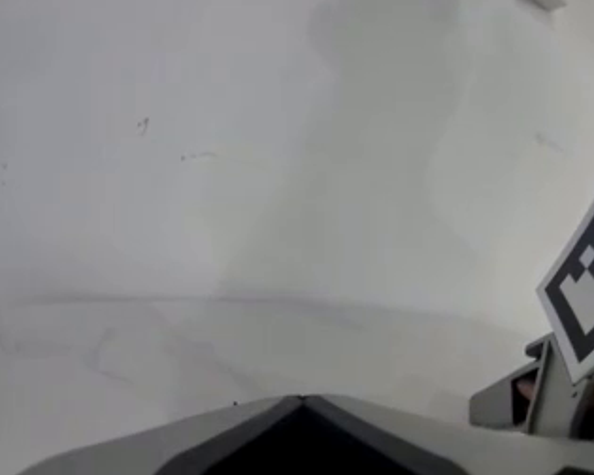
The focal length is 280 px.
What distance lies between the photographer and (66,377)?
178 millimetres

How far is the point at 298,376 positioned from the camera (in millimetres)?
251

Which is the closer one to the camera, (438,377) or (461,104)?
(438,377)

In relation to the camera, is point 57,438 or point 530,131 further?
point 530,131

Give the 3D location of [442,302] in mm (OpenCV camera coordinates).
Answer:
(227, 99, 410)

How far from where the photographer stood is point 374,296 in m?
0.40

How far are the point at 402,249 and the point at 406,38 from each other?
282mm

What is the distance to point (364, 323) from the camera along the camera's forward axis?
1.210 feet

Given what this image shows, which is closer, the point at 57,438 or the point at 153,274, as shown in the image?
the point at 57,438

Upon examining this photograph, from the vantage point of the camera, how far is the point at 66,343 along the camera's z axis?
0.21 meters

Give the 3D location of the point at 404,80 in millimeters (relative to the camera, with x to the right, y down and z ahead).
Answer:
(138, -203, 332)

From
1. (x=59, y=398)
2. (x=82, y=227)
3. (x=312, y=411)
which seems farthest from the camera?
(x=82, y=227)

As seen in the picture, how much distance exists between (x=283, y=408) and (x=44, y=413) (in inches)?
7.82

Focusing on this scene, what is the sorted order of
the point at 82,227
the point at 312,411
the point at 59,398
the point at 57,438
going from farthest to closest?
the point at 82,227
the point at 59,398
the point at 57,438
the point at 312,411

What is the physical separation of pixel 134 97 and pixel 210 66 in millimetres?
99

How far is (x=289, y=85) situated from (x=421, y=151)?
18.9 cm

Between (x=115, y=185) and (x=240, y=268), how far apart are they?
7.64 inches

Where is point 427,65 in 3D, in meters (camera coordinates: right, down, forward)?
(0.171, -0.228, 0.329)

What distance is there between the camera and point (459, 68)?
33.3 centimetres

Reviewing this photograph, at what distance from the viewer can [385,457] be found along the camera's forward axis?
5.8 centimetres

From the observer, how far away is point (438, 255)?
1.298 feet

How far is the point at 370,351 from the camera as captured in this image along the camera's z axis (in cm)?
31.0

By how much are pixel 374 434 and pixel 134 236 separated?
14.12 inches
